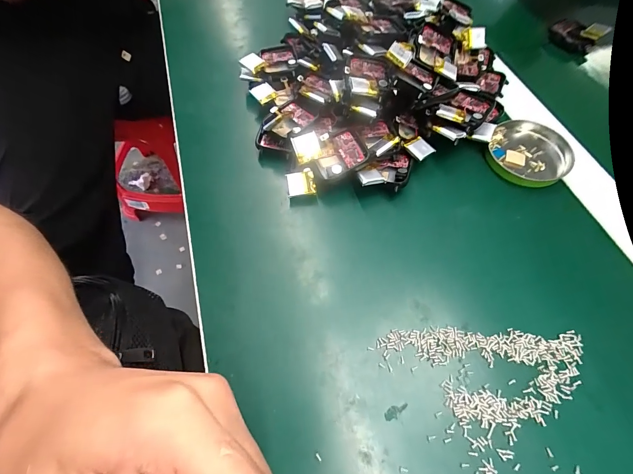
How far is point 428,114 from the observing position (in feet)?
0.894

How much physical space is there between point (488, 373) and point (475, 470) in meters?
0.051

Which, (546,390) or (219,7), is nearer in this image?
(546,390)

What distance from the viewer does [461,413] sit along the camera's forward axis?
7.27 inches

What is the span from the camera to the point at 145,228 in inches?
41.67

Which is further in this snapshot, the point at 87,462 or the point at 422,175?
the point at 422,175

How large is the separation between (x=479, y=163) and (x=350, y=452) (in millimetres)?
234

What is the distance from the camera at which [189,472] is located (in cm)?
9.9

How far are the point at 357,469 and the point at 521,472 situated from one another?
8.6cm

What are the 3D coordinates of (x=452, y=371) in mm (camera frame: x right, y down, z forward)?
(81, 81, 195)

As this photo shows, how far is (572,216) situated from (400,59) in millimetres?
179

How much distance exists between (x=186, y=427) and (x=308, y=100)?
0.808ft

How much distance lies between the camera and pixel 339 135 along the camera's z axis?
0.253 m

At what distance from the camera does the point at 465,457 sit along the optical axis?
176mm

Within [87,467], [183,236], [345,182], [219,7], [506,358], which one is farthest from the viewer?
[183,236]

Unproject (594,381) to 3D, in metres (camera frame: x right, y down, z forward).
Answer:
(0.165, 0.086, 0.193)

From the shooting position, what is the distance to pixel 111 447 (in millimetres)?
101

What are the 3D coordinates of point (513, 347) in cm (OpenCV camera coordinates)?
(12.2, 6.9, 20.1)

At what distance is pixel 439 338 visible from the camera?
0.670 feet

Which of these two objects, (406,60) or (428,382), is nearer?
(428,382)

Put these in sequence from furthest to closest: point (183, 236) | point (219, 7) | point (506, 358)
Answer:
point (183, 236) > point (219, 7) > point (506, 358)

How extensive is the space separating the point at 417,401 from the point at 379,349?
0.113 ft

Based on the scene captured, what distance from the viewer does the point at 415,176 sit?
0.255 meters
